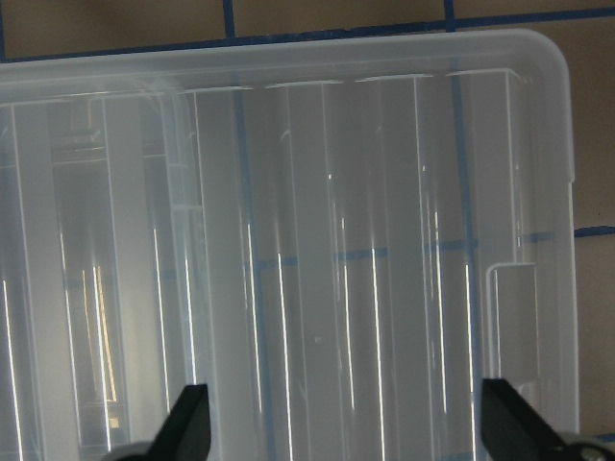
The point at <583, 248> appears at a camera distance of forty-nine centimetres.
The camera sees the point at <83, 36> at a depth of forty-six centimetres.
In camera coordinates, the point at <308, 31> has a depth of forty-seven centimetres.
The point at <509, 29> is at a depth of forty-eight centimetres.
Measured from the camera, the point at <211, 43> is forty-seven centimetres away.
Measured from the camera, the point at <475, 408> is fifty centimetres away.
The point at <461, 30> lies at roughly forty-eight centimetres from the camera.
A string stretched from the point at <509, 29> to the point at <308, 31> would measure twenty-two centimetres.
